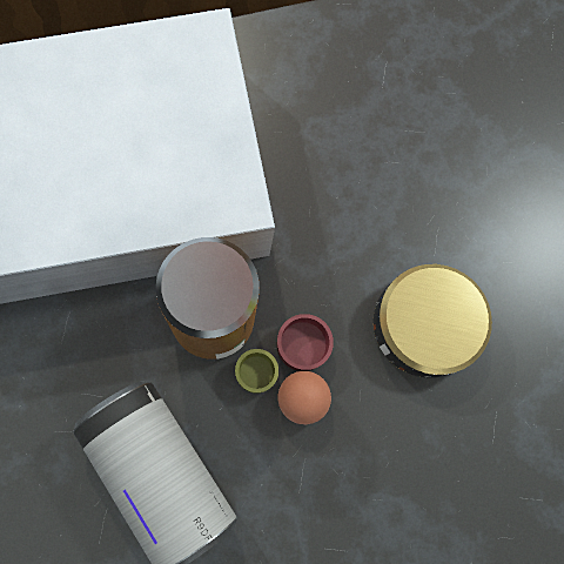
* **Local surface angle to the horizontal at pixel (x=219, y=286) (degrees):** 0
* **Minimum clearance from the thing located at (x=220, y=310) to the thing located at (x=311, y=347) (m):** 0.02
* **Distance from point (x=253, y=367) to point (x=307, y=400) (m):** 0.06
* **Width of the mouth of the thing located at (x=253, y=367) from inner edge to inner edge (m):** 0.03
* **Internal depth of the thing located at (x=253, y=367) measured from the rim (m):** 0.02
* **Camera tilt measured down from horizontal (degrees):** 77
